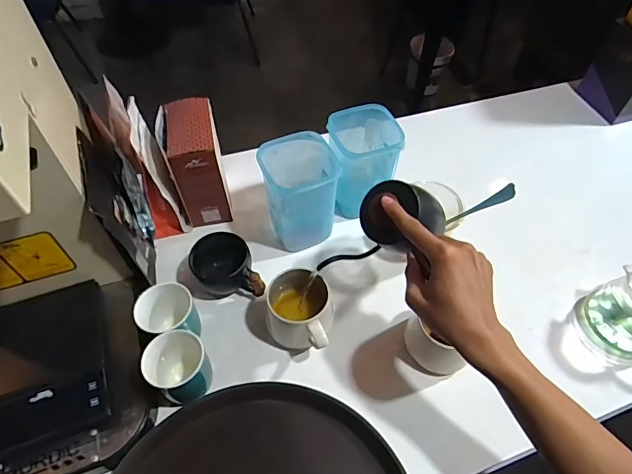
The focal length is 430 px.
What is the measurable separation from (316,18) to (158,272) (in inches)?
79.06

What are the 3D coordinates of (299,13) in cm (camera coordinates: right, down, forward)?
(-8.3, -116.6, 223.6)

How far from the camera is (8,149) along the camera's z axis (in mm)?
316

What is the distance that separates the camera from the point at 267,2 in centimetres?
220.6

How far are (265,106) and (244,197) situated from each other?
5.123 feet

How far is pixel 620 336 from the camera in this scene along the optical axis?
57.5cm

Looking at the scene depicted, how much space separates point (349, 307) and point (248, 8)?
2063 mm

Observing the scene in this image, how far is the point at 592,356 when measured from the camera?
59.1 cm

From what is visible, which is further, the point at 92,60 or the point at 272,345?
the point at 92,60

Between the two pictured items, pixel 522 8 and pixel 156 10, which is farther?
pixel 156 10

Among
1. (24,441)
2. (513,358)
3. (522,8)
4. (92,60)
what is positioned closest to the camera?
(513,358)

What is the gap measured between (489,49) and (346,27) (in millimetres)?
765

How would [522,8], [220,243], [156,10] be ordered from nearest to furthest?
1. [220,243]
2. [522,8]
3. [156,10]

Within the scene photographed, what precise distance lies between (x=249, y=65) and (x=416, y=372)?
207.9cm

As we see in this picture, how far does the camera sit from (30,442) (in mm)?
480

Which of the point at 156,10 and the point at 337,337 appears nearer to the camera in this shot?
the point at 337,337

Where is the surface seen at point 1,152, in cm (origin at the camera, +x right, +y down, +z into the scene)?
(-21.2, -5.7, 30.4)

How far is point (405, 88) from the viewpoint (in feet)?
7.495

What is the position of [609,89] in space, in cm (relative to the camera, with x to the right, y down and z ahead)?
(58.6, -29.4, 83.0)

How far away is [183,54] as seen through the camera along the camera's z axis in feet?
7.338

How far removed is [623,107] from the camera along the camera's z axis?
0.813 m

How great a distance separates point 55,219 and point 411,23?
7.198 ft

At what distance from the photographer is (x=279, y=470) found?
1.680 ft
